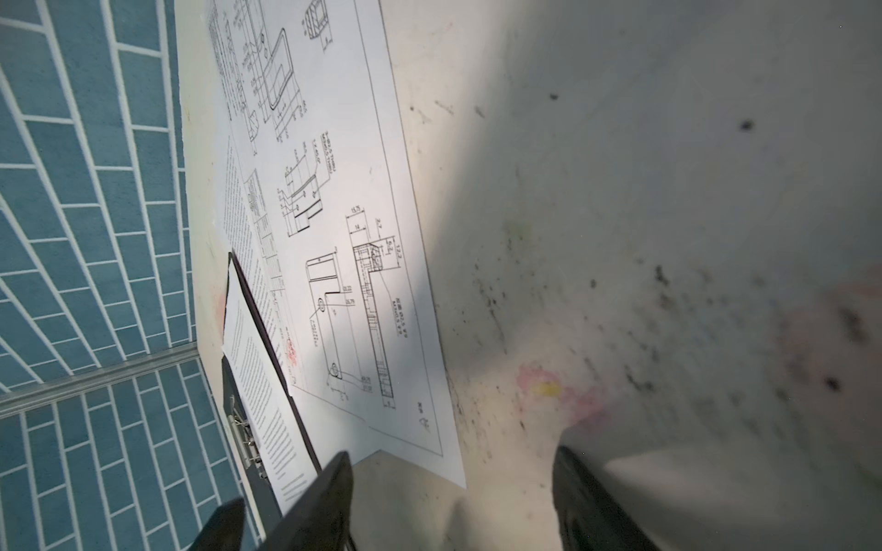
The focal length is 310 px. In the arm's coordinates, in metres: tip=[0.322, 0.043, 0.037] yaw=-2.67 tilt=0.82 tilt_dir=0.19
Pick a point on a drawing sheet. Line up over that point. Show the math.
Drawing sheet: pixel (343, 239)
Spot straight below the gripper: (494, 425)
Offset right in the image ≈ -0.094 m
Offset up in the image ≈ 0.055 m
Image right, in the arm's axes = (cos(yaw), sin(yaw)) = (cos(-2.67), sin(-2.67)) = (-0.891, -0.454)
Image up, in the arm's axes = (-sin(yaw), cos(yaw)) = (0.454, -0.891)
Move = offset right × image right + offset up × image up = -0.094 × (-0.891, -0.454) + 0.055 × (0.454, -0.891) = (0.109, -0.006) m
Target = tip + move = (0.322, 0.043) + (0.109, -0.006) = (0.431, 0.037) m
Length of the move = √(0.109² + (-0.006)²) = 0.109 m
Already lined up (within 0.02 m)? 0.109 ≥ 0.02, so no
